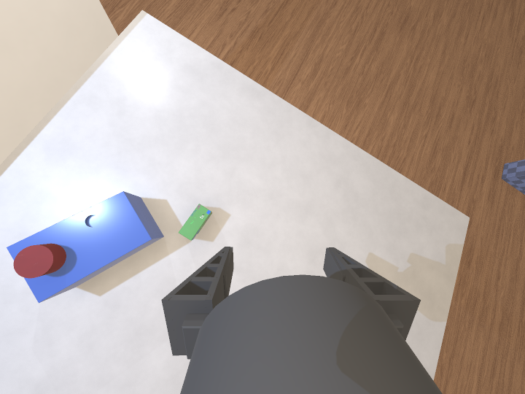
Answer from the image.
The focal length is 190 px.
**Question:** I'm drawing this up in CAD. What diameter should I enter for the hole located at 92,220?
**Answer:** About 2.0 centimeters

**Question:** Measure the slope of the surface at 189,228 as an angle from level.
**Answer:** About 0 deg

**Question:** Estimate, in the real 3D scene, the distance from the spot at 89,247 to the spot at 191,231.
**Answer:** About 14.9 centimeters

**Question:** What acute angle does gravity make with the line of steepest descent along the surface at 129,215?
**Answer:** About 90 deg

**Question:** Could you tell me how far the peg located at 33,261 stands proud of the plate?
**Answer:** About 2.3 centimeters

